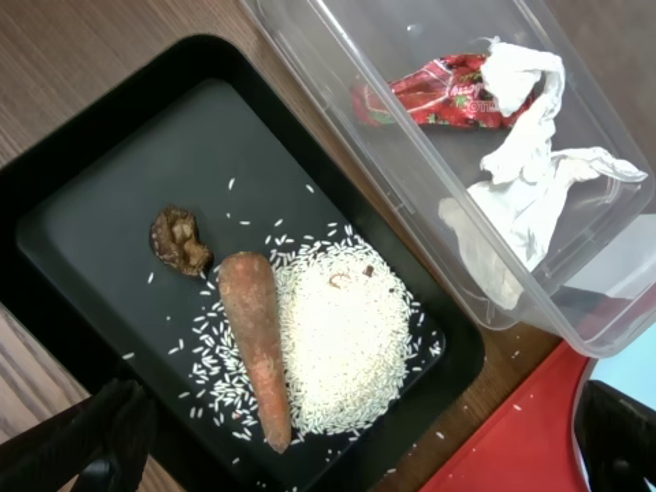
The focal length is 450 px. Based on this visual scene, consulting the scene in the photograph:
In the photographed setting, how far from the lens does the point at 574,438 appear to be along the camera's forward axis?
0.318 metres

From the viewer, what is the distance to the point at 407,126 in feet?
0.681

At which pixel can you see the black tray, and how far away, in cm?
(8, 234), 27.9 cm

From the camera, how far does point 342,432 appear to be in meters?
0.298

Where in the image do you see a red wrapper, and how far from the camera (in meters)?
(439, 93), 0.300 meters

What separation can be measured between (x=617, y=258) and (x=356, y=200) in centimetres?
17.8

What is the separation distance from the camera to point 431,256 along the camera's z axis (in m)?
0.309

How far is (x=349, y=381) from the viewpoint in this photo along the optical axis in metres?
0.297

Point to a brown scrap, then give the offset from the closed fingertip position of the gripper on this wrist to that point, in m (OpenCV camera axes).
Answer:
(179,239), offset (-0.095, -0.038, 0.178)

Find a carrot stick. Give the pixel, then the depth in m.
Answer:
(258, 340), 0.267 m

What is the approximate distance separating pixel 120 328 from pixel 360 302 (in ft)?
0.497

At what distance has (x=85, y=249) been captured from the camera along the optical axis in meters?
0.285

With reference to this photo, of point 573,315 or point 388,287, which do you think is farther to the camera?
point 388,287

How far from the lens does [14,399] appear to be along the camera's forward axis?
27.8cm

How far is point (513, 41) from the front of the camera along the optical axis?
12.81 inches

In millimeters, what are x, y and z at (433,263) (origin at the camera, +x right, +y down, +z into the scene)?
(75, 12, 309)

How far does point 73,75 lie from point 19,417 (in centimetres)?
21.0

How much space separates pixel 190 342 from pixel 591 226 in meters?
0.302

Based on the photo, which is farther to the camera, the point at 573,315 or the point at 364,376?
the point at 364,376

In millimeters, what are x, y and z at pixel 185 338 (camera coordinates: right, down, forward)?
(-90, 59, 289)
